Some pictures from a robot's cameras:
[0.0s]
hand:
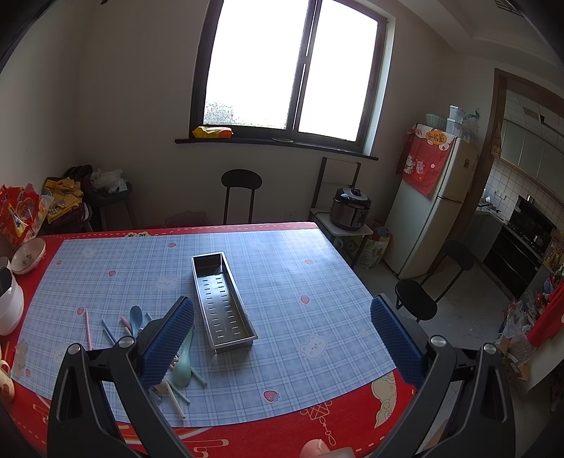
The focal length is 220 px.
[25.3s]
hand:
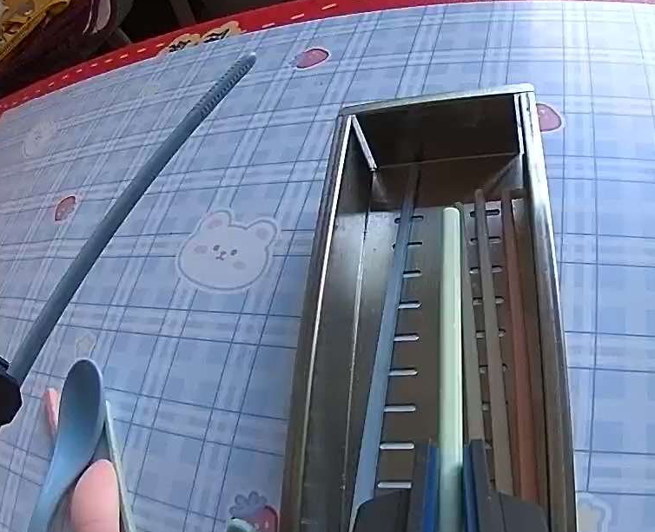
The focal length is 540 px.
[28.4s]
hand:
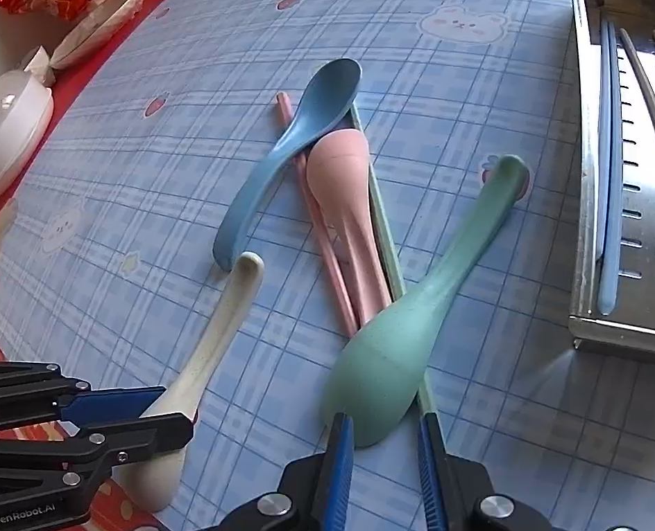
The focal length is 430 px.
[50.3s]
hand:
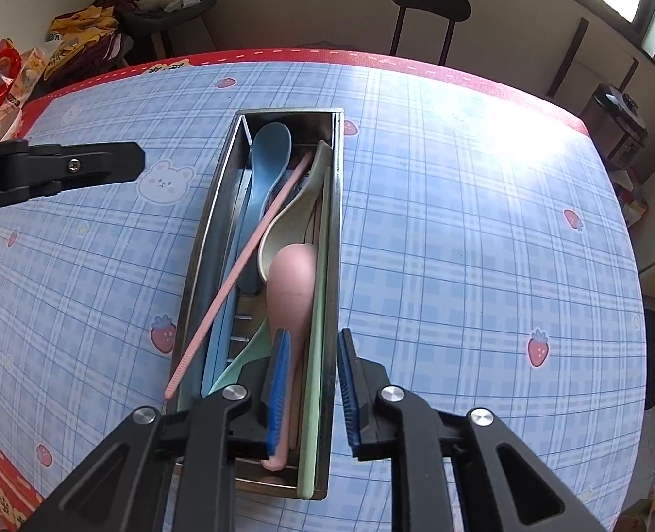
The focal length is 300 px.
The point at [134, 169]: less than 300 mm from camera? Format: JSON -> {"answer": true}
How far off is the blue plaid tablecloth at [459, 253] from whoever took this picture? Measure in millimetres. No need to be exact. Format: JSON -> {"answer_mm": 227}
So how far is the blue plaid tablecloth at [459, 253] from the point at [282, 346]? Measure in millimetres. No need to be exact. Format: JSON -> {"answer_mm": 177}
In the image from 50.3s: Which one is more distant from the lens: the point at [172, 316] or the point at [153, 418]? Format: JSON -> {"answer": "point at [172, 316]"}
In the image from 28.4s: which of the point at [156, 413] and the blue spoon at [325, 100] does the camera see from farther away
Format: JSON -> {"answer": "blue spoon at [325, 100]"}
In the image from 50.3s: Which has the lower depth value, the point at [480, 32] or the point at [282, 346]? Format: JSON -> {"answer": "point at [282, 346]"}
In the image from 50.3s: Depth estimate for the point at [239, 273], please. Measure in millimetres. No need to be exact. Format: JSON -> {"answer_mm": 184}
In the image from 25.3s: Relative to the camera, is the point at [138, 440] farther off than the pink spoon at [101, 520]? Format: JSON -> {"answer": true}
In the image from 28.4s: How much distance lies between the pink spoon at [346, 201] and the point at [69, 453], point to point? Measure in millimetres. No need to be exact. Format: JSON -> {"answer_mm": 167}
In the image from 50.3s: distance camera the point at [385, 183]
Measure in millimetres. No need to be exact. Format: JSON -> {"answer_mm": 253}
